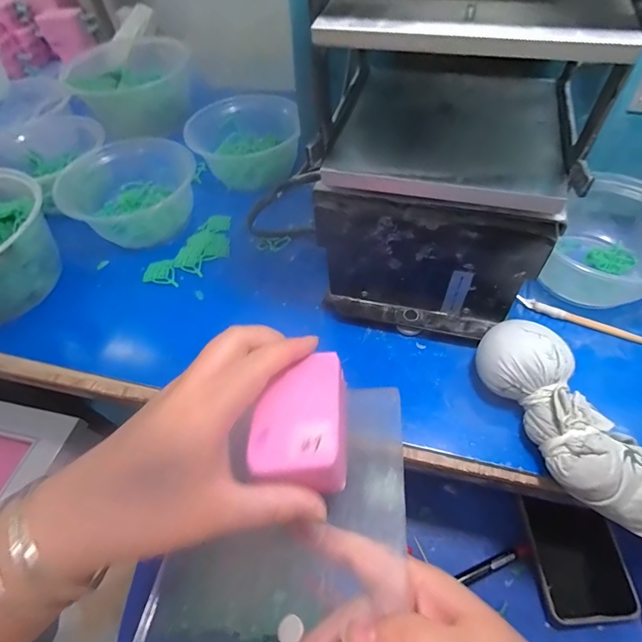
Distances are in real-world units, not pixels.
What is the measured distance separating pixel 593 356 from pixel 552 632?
9.19 inches

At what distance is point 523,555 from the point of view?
0.328 meters

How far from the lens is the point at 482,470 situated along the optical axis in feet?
0.855

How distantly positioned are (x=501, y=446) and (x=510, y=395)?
0.038 m

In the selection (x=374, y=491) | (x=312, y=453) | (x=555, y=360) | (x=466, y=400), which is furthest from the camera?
(x=466, y=400)

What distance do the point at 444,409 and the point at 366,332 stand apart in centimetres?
9.3

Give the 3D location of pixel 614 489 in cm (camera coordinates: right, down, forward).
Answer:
(17.3, 10.0, 21.4)

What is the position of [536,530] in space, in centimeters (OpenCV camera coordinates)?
(24.7, 23.9, 41.7)

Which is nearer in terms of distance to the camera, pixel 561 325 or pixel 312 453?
pixel 312 453

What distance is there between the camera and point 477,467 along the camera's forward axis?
262 millimetres

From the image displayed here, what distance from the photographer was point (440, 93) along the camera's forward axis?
0.270 meters

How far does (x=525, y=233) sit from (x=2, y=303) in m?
0.436

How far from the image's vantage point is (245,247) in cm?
41.2

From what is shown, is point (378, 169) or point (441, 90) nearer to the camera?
point (378, 169)

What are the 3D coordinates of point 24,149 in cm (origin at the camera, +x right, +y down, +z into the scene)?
(-35.3, -20.4, 48.4)

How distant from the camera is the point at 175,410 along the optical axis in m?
0.180

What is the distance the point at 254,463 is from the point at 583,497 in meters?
0.199

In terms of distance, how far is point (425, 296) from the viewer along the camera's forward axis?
1.027ft

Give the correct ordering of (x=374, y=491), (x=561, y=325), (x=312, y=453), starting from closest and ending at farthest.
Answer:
(x=312, y=453)
(x=374, y=491)
(x=561, y=325)

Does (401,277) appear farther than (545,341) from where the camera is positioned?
Yes

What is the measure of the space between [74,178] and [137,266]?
115 mm

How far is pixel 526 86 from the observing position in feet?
0.881

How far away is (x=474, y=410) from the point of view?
284 millimetres
